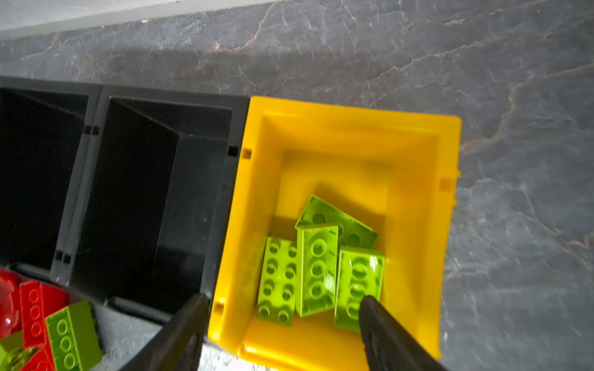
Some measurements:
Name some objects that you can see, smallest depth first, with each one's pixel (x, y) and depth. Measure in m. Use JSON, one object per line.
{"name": "yellow plastic bin", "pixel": [419, 291], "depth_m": 0.109}
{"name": "green toy brick", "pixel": [317, 245], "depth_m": 0.158}
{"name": "green toy brick", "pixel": [360, 274], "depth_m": 0.160}
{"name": "green toy brick", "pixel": [276, 300], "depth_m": 0.170}
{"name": "green toy brick", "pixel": [352, 232], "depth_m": 0.173}
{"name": "black plastic bin", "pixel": [152, 209], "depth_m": 0.208}
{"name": "green toy brick", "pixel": [73, 337], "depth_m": 0.217}

